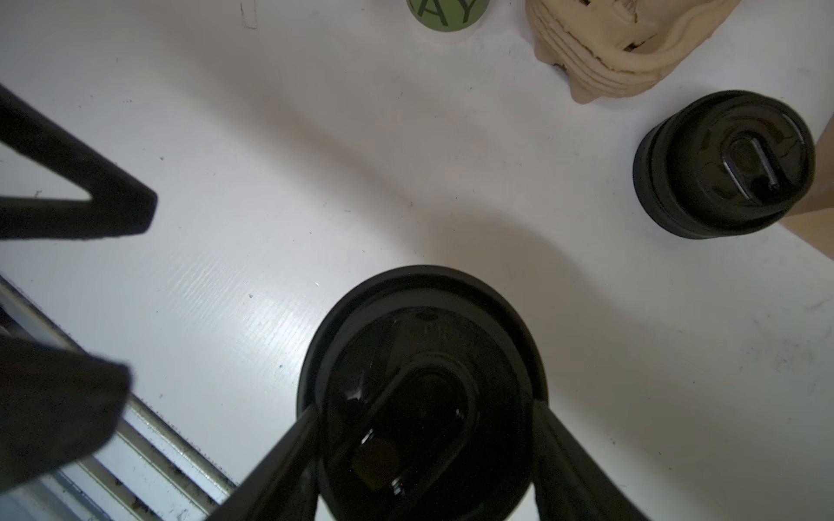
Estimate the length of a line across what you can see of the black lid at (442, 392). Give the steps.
True size ≈ 8.3 cm
Endpoints: (298, 394), (546, 392)
Size in pixels = √((546 - 298)² + (394 - 392)²) = 248 px
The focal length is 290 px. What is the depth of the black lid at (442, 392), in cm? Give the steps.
Distance = focal length · true size / size in pixels = 290 · 8.3 / 248 = 9.7 cm
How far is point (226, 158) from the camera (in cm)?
22.6
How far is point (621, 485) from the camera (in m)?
0.199
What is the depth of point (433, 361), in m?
0.089
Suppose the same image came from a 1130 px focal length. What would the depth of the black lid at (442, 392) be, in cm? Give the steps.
Distance = focal length · true size / size in pixels = 1130 · 8.3 / 248 = 37.8 cm
